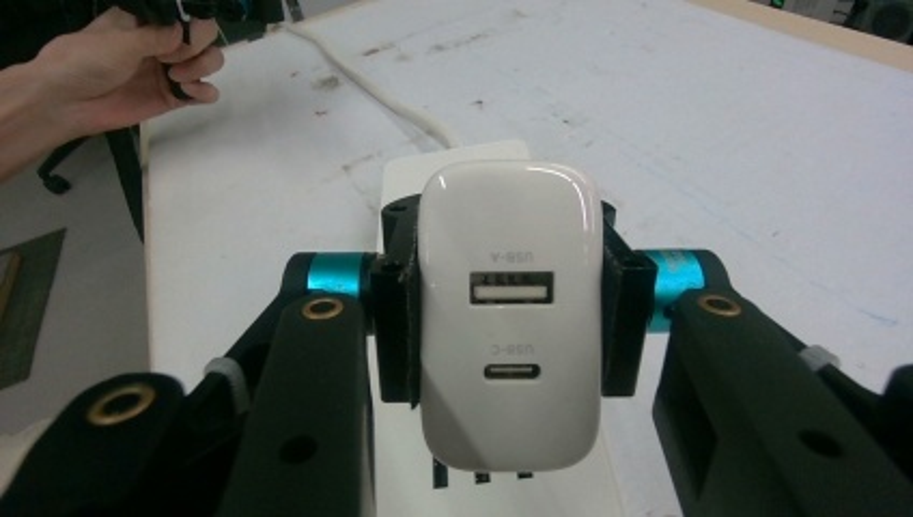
> Okay, and how long is the charger in centimetres? Tell me briefly.
I'd guess 5.6 cm.
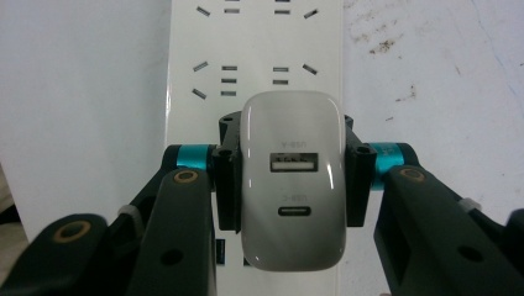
> Okay, and how long is the white charger in centimetres? Tell me briefly.
I'd guess 5.7 cm.
